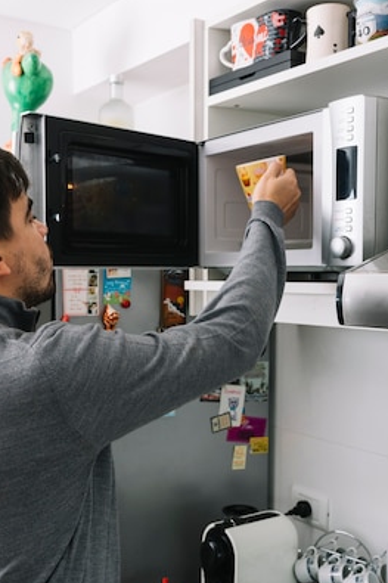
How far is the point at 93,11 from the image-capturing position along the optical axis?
2211 mm

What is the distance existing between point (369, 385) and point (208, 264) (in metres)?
0.47

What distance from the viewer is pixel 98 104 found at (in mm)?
2463

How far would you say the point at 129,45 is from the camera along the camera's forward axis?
207 cm

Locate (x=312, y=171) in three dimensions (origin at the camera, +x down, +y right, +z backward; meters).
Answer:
(-0.19, 0.19, -1.23)

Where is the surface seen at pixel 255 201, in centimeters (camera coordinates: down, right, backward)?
(-13, 9, -111)

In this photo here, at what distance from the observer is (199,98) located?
4.94ft

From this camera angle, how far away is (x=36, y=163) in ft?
3.90

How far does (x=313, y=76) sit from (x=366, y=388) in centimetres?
68

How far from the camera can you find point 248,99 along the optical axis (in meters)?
1.44

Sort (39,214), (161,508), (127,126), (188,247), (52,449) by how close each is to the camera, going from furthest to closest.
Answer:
(127,126), (161,508), (188,247), (39,214), (52,449)

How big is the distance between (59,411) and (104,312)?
2.54 ft

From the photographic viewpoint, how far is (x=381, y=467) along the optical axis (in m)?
1.57

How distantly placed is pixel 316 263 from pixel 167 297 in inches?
22.7

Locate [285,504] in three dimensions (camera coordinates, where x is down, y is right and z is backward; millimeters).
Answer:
(522, 225, -1839)

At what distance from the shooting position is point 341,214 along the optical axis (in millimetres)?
1111

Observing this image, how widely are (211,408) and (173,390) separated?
89cm

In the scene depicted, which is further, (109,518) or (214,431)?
(214,431)

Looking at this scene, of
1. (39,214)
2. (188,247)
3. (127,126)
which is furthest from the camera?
(127,126)

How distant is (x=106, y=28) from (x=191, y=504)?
1350mm

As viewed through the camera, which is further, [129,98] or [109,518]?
[129,98]

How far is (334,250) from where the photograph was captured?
111 cm

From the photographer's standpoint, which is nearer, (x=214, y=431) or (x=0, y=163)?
(x=0, y=163)
